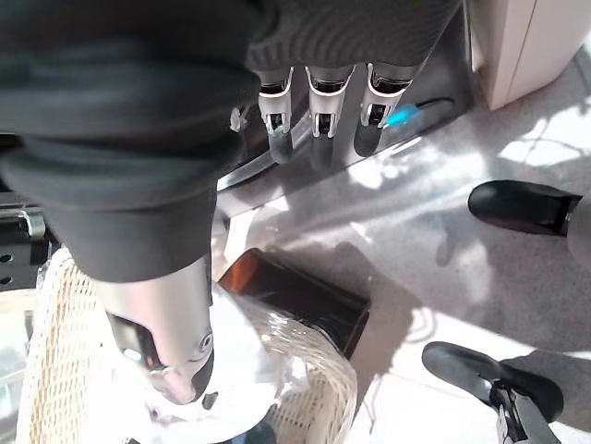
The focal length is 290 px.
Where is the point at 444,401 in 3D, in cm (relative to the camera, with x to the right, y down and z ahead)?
(29.7, 30.2, 53.3)

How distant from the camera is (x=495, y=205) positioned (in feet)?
1.519

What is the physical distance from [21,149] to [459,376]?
607 mm

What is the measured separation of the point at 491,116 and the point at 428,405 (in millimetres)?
523

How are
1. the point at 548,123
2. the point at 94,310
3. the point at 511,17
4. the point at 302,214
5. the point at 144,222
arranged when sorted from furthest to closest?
1. the point at 302,214
2. the point at 548,123
3. the point at 94,310
4. the point at 511,17
5. the point at 144,222

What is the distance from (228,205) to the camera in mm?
703

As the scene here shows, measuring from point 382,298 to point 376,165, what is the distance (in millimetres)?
264

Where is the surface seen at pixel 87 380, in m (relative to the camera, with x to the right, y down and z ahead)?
(-0.234, 0.174, 0.352)

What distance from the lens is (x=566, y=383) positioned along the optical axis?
1.462 feet

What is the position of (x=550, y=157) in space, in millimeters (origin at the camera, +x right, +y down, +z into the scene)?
(414, -120, 448)

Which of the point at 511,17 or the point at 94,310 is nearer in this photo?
the point at 511,17

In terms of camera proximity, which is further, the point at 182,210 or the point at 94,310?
the point at 94,310

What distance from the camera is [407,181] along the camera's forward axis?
0.550 meters

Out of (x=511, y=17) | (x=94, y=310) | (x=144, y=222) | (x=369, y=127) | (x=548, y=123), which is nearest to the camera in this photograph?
(x=144, y=222)

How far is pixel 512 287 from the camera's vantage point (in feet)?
1.575

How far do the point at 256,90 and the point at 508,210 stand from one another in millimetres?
526

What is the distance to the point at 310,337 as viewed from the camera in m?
0.255

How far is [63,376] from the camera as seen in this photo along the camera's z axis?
341mm

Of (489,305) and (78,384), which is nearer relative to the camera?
(78,384)

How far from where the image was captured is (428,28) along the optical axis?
0.241ft

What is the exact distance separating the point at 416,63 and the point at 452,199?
1.641ft

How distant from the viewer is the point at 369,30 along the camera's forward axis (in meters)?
0.071

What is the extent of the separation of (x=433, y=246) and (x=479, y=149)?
179 millimetres
